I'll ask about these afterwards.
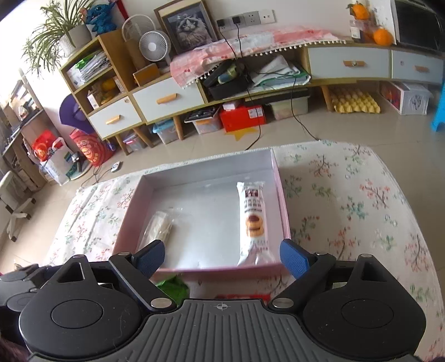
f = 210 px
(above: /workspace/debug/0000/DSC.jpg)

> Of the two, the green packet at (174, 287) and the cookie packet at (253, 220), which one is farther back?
The cookie packet
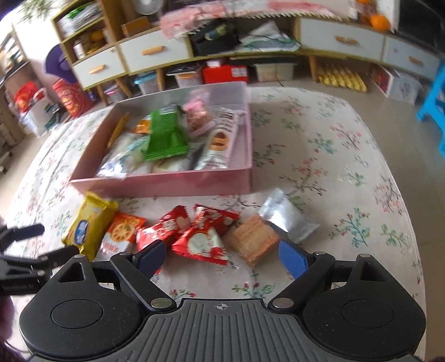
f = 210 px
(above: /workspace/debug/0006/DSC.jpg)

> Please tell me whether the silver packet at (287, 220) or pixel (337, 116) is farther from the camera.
Pixel (337, 116)
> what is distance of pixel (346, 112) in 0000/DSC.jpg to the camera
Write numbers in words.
Ninety-one centimetres
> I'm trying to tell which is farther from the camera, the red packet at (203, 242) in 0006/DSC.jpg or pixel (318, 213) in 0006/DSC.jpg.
Pixel (318, 213) in 0006/DSC.jpg
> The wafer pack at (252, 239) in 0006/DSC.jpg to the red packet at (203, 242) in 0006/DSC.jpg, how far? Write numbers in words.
Five centimetres
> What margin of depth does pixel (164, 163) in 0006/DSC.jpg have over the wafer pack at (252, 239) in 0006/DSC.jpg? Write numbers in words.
Seven centimetres
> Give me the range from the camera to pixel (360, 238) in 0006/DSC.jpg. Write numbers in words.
Eighteen centimetres
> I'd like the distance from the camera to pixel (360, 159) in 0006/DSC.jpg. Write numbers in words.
Twenty-four centimetres
